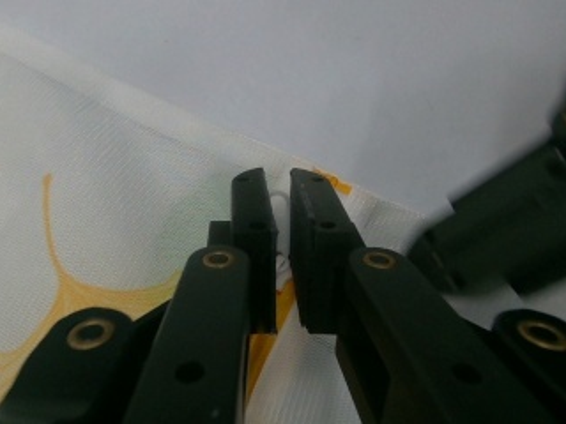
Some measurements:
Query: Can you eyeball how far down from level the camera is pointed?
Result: ~66 degrees.
